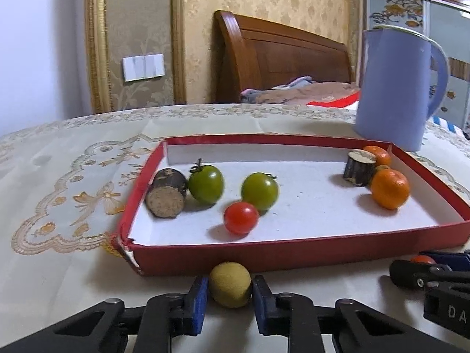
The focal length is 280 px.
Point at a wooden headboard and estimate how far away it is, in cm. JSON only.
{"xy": [265, 55], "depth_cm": 127.5}
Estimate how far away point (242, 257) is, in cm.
17.5
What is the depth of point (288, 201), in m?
0.266
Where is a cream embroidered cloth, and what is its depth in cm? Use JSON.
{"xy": [28, 214], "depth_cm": 24.4}
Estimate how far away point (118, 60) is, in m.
0.786
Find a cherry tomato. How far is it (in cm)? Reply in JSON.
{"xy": [241, 216], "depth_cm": 21.2}
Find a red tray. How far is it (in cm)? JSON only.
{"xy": [323, 221], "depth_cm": 23.8}
